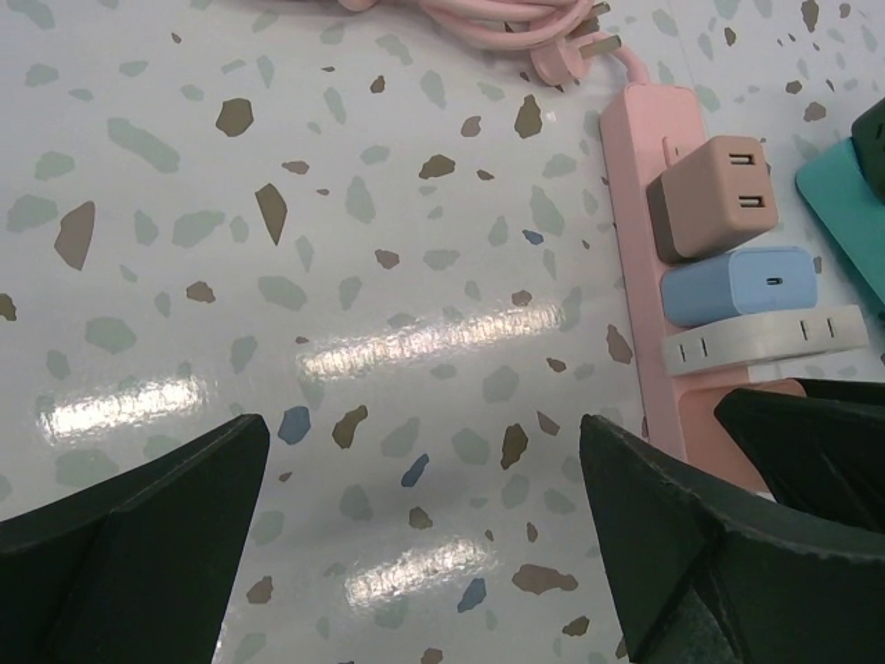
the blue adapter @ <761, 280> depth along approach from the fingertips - 73 mm
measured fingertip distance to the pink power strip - 201 mm
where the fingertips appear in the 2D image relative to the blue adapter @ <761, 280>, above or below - below
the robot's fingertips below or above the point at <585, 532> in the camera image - above
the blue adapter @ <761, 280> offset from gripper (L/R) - 129 mm to the right
